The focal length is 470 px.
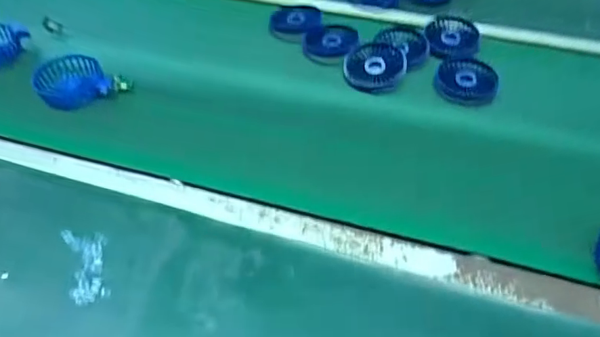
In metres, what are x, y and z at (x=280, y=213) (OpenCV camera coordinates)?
(-0.022, 0.051, 0.524)

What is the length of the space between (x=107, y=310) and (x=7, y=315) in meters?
0.091

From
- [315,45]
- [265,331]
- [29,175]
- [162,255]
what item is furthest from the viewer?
[315,45]

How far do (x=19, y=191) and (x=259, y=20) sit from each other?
0.447 m

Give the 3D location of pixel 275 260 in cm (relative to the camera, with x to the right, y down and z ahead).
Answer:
(-2.6, 9.5, 48.1)

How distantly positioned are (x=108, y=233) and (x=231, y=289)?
150mm

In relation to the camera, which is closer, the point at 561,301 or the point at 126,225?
the point at 561,301

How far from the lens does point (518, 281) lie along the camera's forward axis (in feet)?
1.541

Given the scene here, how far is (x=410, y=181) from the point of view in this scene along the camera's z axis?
2.344 feet

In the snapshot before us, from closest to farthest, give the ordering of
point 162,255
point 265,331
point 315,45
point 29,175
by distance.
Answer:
point 265,331
point 162,255
point 29,175
point 315,45

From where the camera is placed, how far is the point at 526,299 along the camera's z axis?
45.7cm

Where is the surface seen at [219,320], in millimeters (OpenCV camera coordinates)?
(-77, 145, 445)

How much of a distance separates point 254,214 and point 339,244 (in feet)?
0.333

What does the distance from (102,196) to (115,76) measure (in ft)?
0.678

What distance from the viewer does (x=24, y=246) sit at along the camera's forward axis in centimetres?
48.6

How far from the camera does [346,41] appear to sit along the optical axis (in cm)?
71.5

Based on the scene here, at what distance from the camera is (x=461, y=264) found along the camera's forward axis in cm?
48.3

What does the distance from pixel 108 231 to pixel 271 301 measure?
195 millimetres

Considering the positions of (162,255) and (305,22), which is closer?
(162,255)

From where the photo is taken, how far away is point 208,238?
0.503 metres

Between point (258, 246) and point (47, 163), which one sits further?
point (47, 163)

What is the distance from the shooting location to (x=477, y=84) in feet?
2.167

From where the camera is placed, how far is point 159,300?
0.458m
